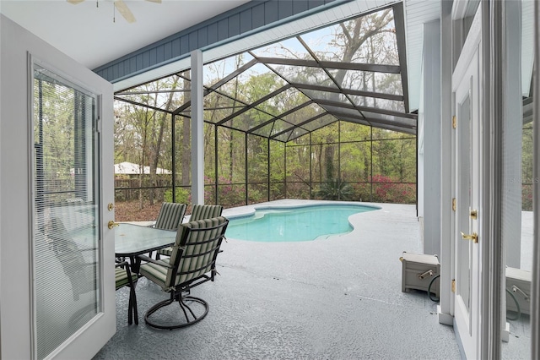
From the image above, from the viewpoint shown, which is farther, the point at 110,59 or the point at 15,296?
the point at 110,59

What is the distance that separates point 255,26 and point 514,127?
3.55m

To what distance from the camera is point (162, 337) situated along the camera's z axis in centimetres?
215

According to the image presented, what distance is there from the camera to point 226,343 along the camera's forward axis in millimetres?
2062

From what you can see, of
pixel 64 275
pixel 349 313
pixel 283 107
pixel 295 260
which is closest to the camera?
pixel 64 275

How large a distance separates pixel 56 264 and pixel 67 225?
24 cm

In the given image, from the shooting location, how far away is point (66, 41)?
4.38m

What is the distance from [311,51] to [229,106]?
4.07m

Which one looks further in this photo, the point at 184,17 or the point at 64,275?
the point at 184,17

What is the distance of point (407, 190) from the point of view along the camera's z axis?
40.4 ft

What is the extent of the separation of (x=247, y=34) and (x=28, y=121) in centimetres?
320

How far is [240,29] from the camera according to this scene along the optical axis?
3.93 metres

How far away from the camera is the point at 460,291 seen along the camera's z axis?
210 centimetres

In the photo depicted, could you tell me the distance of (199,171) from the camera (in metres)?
4.48

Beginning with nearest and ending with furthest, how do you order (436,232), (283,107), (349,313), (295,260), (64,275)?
(64,275)
(349,313)
(436,232)
(295,260)
(283,107)

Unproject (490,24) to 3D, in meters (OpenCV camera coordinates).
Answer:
(0.96, -0.68, 1.21)

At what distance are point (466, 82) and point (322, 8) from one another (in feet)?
7.11

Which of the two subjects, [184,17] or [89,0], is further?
[184,17]

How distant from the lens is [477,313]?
1.50 metres

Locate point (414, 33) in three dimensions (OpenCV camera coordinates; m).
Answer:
(1.97, -1.99, 3.75)

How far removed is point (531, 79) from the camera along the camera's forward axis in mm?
780

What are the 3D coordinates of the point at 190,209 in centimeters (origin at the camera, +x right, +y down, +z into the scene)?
(-302, 110, 1047)

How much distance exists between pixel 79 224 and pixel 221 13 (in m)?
3.57
